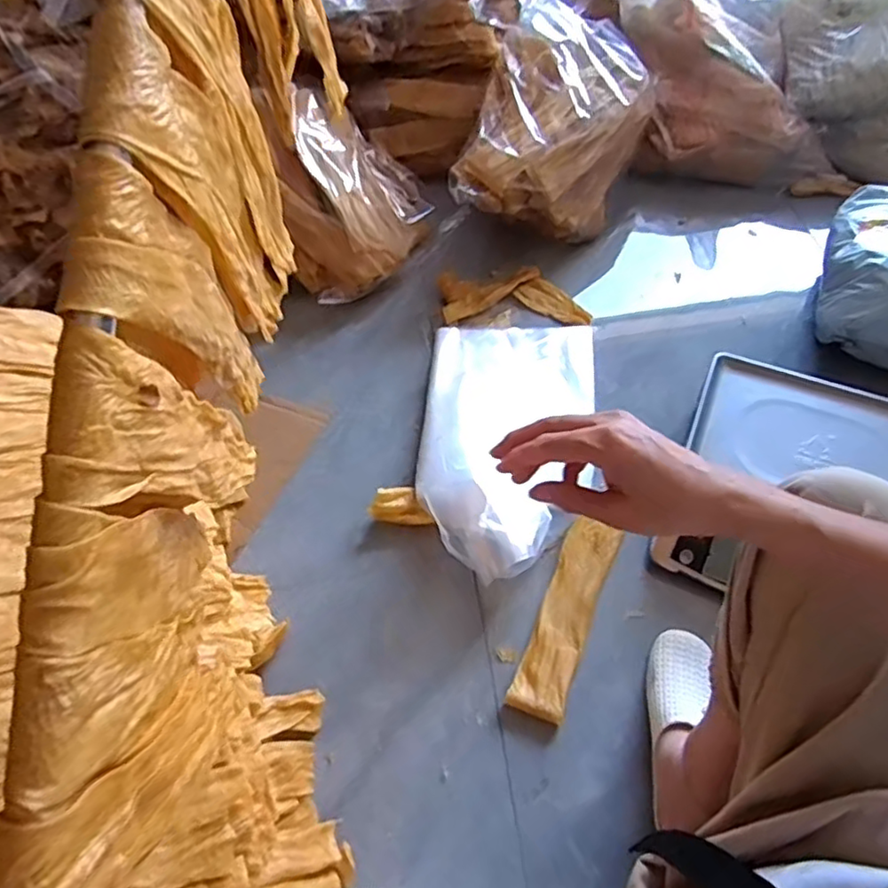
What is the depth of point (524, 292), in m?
1.174
